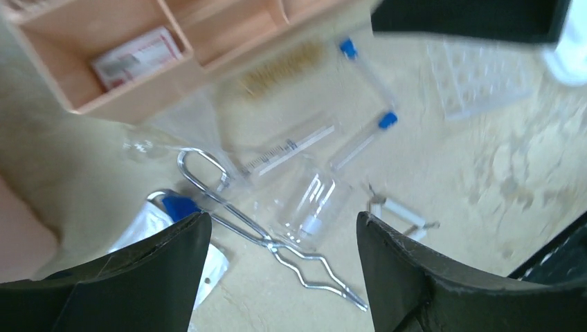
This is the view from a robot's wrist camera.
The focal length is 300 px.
i need the depth for pixel (437, 109)
[cm] A rough figure will do.
=> 31
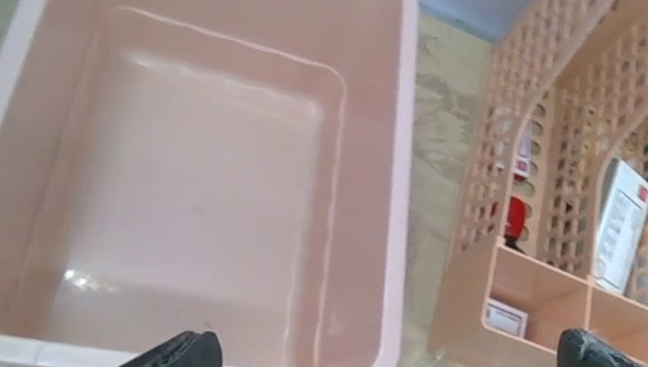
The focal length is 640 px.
i need the depth for pixel (140, 92)
[cm] A rough figure will do.
=> 51
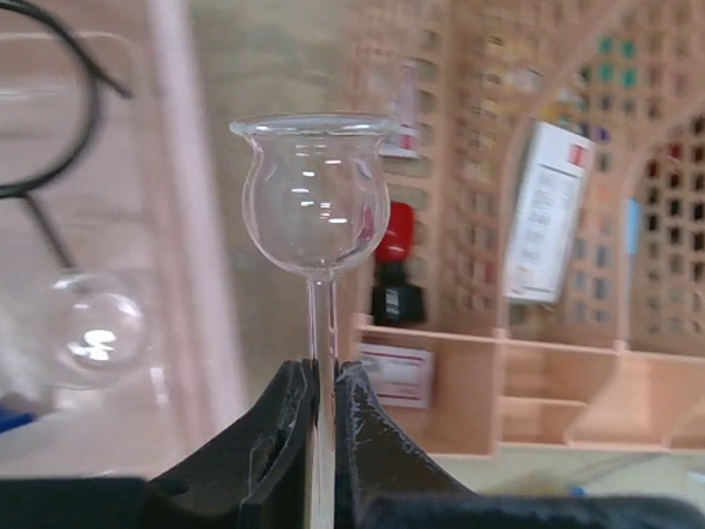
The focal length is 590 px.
i need the depth for pixel (253, 62)
[cm] A rough figure will do.
=> 39
